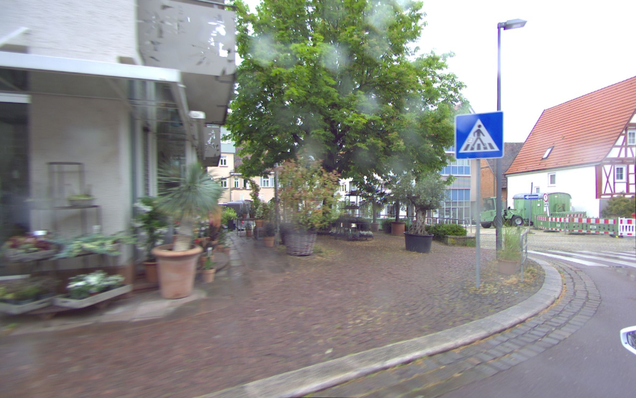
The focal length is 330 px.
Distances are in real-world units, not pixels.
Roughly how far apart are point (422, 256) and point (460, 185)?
1433 inches

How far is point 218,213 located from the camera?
4.75 meters

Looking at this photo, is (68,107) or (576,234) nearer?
(68,107)

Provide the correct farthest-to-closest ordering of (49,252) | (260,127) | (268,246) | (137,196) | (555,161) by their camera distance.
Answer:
(555,161) → (260,127) → (268,246) → (137,196) → (49,252)

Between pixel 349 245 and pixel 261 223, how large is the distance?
3.18 metres

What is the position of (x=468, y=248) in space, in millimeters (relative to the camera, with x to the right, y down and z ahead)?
(4963, 1511, 10892)

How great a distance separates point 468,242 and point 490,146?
8.52 meters

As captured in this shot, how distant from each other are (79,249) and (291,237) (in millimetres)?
4320

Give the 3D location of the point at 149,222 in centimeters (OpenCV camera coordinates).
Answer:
(-250, 30, 479)

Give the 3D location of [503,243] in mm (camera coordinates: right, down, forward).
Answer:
(4392, 964, 7819)

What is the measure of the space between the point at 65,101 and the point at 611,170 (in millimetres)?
34384

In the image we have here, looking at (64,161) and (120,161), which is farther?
(120,161)

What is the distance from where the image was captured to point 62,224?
4171mm

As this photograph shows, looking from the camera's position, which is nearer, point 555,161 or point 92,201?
point 92,201

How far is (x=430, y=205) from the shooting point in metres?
10.4

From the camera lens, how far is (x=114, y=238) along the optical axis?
413 centimetres

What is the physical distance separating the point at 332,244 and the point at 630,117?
29581mm

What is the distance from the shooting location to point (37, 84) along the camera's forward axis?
4098 mm

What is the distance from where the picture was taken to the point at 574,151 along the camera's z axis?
2834cm

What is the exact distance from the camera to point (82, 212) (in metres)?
4.28

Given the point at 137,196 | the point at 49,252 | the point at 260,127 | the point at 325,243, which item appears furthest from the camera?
the point at 260,127

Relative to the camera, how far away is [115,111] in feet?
14.5

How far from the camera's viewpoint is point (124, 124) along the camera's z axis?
187 inches
